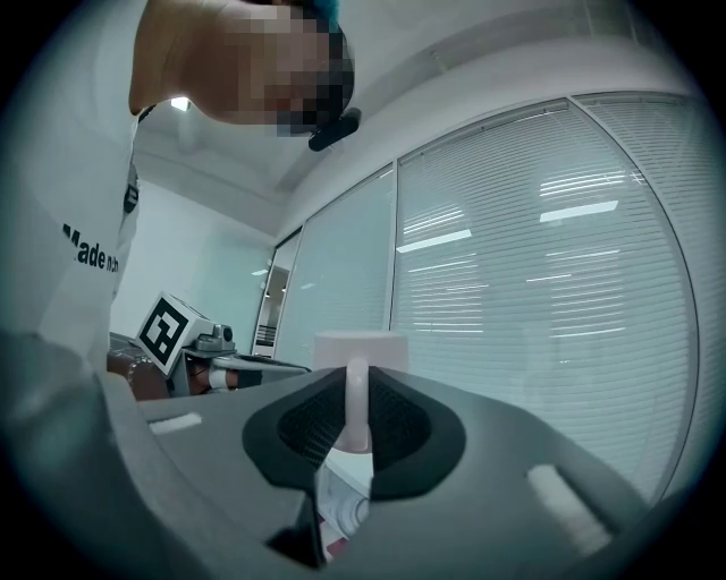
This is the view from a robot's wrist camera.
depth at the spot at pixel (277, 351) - 1.47 meters
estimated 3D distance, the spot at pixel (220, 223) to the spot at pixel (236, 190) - 0.68 meters
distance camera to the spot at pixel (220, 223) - 2.07 meters
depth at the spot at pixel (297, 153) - 2.06 meters
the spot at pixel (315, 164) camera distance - 2.43 meters
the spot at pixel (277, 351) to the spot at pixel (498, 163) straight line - 2.07 meters
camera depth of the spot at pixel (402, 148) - 1.05 meters
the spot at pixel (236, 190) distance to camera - 2.26 meters
